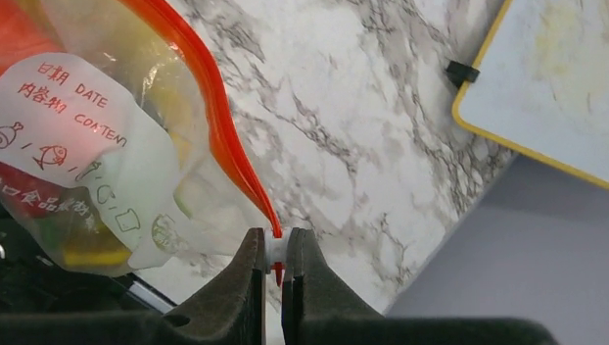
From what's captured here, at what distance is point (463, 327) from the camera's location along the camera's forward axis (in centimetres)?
3.3

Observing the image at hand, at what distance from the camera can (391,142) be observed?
440mm

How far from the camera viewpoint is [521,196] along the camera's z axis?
536 mm

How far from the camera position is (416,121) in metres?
0.448

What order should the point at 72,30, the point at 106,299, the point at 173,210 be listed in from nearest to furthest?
the point at 72,30
the point at 173,210
the point at 106,299

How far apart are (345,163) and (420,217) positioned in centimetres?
12.2

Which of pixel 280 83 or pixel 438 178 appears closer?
pixel 280 83

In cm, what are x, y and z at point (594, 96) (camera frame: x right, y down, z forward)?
(27.5, -7.2, 40.0)

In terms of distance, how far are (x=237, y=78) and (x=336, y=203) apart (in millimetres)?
156

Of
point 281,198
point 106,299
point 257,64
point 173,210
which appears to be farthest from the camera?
point 281,198

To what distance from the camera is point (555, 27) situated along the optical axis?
420 mm

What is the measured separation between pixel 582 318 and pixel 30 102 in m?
0.476

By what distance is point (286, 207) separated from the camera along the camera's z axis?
40.4 centimetres

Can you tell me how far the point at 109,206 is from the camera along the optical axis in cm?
18.1

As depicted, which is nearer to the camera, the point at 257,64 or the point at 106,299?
the point at 106,299

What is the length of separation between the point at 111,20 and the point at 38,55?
0.095ft

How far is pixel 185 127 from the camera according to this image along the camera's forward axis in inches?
6.67

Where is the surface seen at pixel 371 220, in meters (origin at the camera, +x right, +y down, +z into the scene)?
(0.071, 0.050, 0.449)

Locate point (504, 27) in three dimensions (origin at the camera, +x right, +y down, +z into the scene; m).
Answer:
(0.203, -0.147, 0.432)

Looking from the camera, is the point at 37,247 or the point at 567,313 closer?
the point at 37,247

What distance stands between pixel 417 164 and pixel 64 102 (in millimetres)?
367

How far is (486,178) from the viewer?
509 mm

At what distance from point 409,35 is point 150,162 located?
1.073ft
